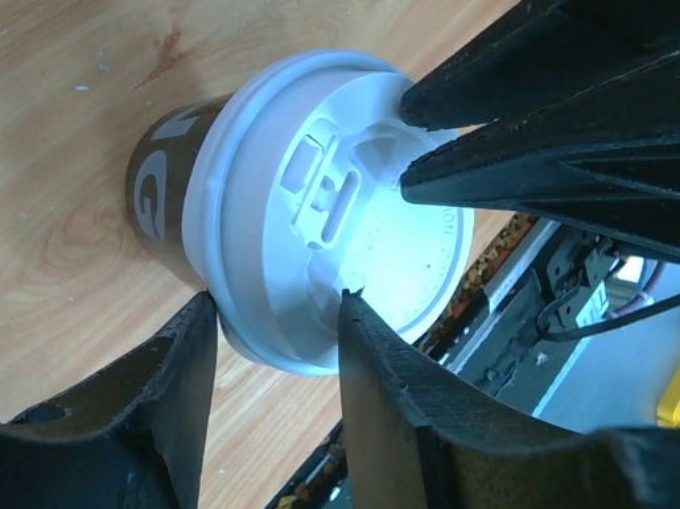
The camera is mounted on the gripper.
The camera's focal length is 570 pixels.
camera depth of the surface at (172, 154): 179 mm
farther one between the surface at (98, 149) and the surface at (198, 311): the surface at (98, 149)
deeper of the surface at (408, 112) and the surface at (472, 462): the surface at (408, 112)
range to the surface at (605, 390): 530 mm
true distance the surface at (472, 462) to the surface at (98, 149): 185 mm
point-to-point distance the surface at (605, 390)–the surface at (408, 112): 468 mm
